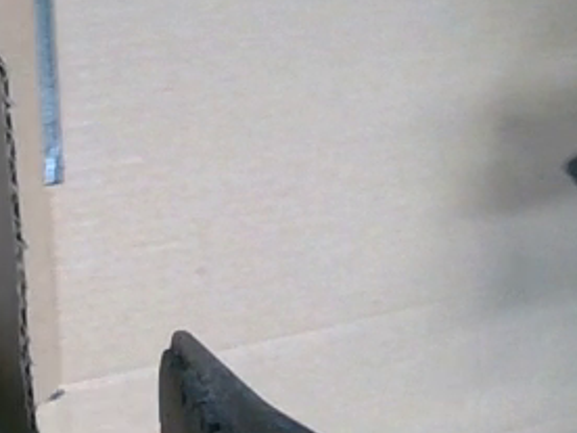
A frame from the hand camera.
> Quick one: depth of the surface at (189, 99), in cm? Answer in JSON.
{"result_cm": 23.1}
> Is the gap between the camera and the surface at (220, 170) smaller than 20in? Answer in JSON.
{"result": true}
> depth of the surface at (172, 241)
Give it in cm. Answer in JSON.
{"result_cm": 24.5}
